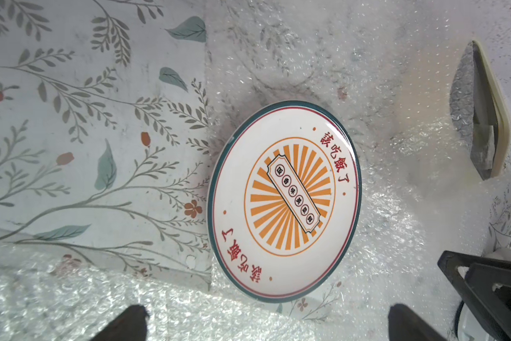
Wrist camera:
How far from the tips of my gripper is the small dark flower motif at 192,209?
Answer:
13.4cm
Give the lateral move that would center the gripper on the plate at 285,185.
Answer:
Right: 1.1cm
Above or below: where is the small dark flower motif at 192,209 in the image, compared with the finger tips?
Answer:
Above
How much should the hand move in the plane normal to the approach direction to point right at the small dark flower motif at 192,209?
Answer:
Left: 6.6cm, down: 3.3cm
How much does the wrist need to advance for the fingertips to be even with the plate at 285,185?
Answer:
15.5cm
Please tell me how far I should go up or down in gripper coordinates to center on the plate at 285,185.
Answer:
Down: 3.6cm
